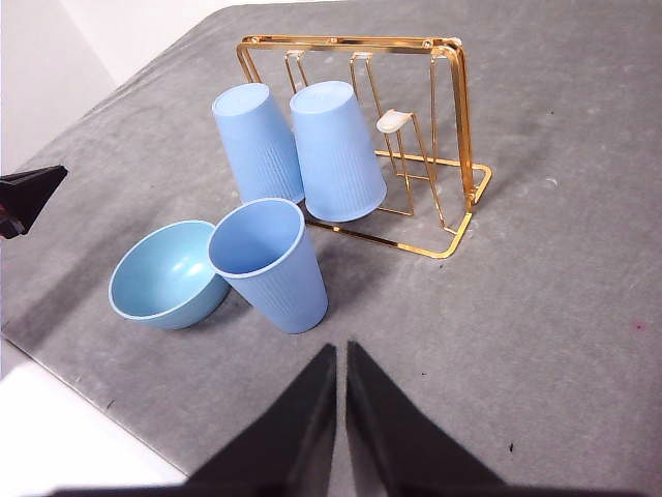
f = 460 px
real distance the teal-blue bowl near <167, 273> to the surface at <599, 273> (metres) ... 0.414
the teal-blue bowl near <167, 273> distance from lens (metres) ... 0.501
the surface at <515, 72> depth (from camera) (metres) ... 0.586
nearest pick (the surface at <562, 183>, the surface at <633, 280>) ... surface at <633, 280>
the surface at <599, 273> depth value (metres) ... 0.380
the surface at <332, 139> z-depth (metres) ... 0.396
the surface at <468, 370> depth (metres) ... 0.360
